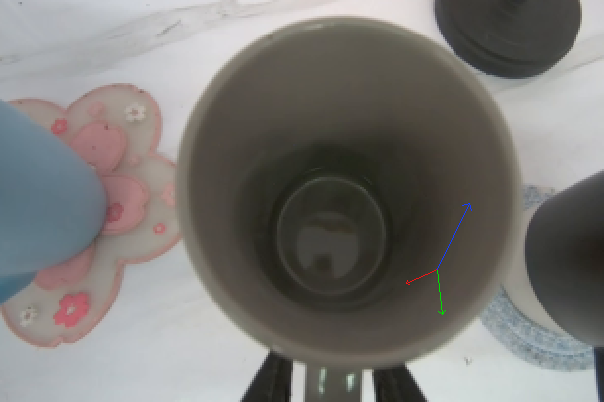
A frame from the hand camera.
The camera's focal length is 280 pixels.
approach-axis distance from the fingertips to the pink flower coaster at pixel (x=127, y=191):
10.1 centimetres
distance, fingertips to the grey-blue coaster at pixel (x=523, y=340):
13.8 centimetres
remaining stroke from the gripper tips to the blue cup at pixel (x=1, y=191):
3.6 centimetres
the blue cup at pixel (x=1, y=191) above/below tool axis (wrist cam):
4.0 centimetres up
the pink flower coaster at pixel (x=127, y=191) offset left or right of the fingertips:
12.9 centimetres left
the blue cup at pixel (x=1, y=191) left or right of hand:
Left
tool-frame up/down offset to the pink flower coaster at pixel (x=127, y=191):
0.7 centimetres up
